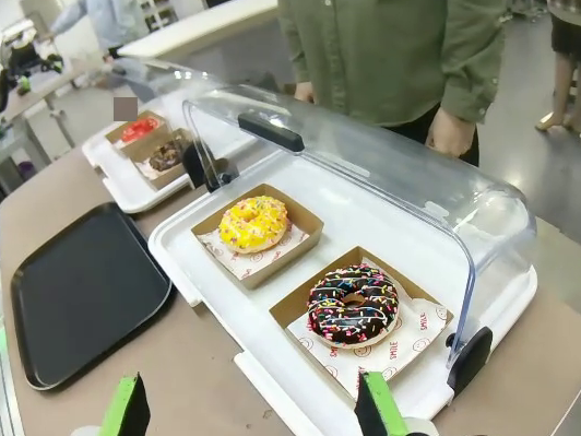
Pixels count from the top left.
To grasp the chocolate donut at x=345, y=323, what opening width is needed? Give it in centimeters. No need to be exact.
9

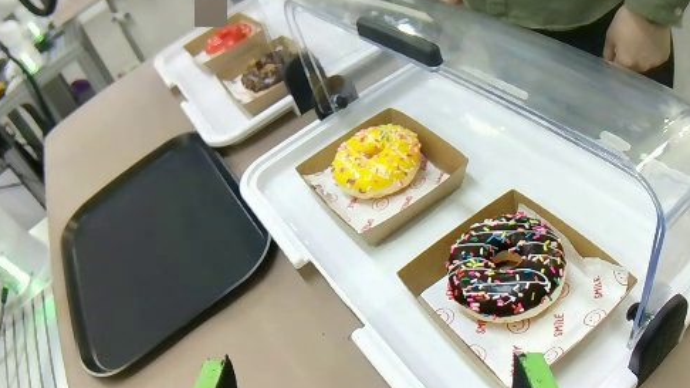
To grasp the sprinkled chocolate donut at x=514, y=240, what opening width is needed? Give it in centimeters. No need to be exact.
9

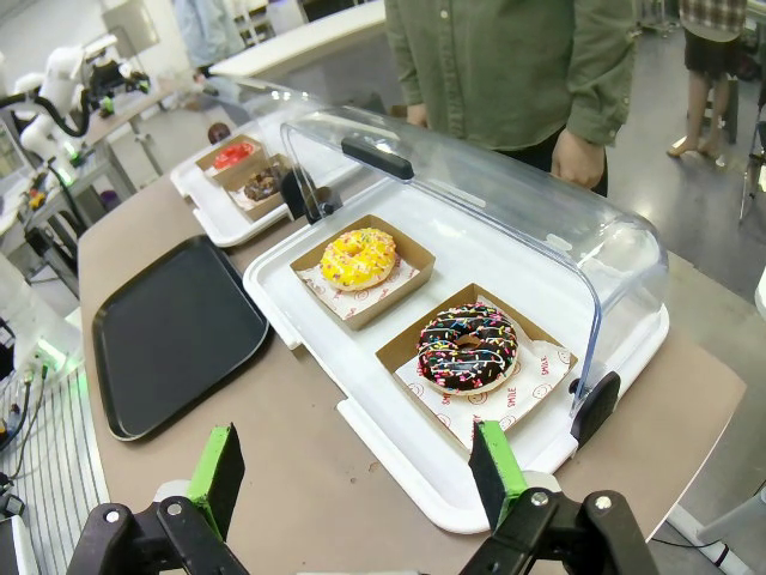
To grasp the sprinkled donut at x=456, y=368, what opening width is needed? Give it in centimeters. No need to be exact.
9

